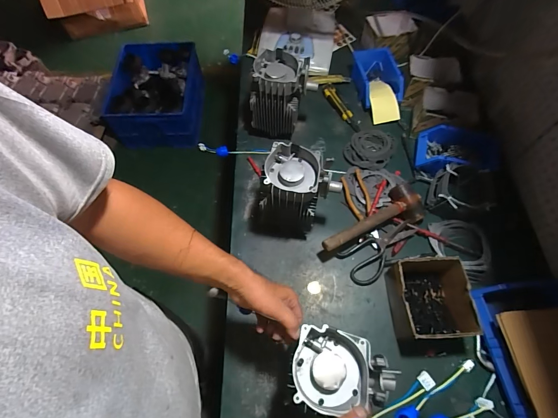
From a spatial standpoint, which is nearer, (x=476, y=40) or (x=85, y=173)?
(x=85, y=173)

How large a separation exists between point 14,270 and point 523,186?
0.973m

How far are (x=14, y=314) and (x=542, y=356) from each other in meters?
0.771

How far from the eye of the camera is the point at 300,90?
766mm

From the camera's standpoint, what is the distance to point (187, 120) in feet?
5.092

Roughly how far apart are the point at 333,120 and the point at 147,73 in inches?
52.74

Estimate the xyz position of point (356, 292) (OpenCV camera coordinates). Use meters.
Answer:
(0.176, 0.190, 0.697)

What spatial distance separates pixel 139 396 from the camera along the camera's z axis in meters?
0.256

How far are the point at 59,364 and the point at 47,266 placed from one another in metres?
0.063

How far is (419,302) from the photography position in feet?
2.214

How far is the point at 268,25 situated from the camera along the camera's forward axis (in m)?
1.081

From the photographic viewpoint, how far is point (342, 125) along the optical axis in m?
0.909

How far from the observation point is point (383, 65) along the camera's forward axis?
97.0 cm

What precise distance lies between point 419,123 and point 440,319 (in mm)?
507

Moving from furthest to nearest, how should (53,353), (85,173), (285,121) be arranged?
(285,121) > (85,173) > (53,353)

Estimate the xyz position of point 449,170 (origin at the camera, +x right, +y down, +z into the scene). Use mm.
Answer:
(413, -92, 742)

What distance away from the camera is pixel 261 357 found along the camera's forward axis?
63.5 cm

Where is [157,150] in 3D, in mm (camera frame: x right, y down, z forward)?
(-698, -336, 1764)

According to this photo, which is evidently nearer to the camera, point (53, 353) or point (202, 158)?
point (53, 353)

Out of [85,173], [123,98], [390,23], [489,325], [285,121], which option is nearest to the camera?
[85,173]

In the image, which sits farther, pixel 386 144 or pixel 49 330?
pixel 386 144

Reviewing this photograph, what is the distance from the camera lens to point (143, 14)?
2163mm

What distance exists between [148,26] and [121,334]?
2.574 metres
